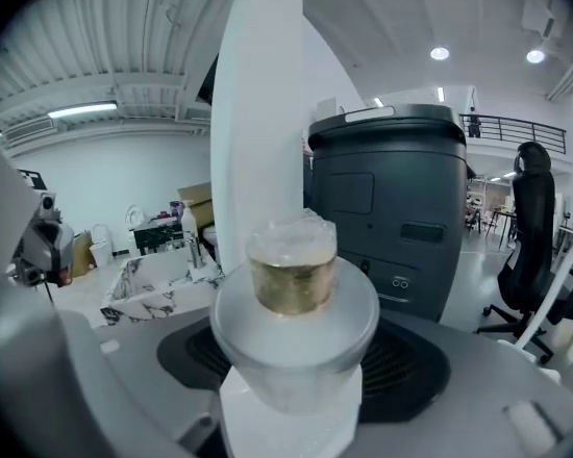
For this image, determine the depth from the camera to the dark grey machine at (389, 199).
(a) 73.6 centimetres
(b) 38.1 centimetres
(b) 38.1 centimetres
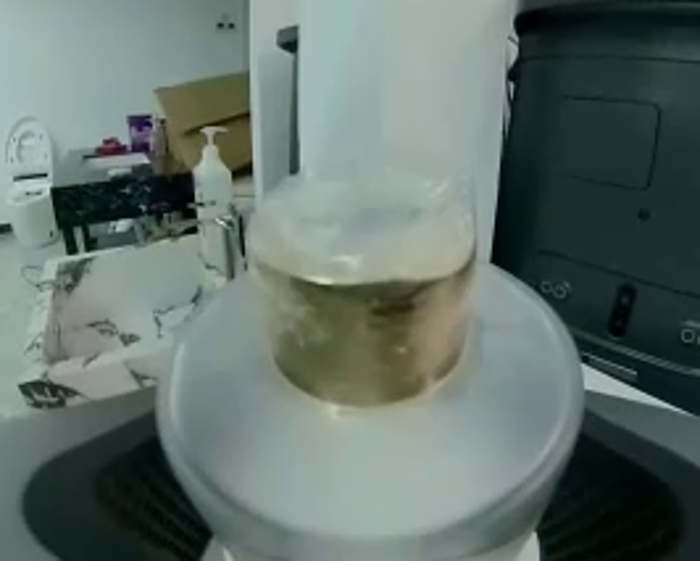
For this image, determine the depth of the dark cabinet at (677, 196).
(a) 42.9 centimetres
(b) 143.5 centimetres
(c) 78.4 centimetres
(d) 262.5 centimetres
(a) 42.9 centimetres
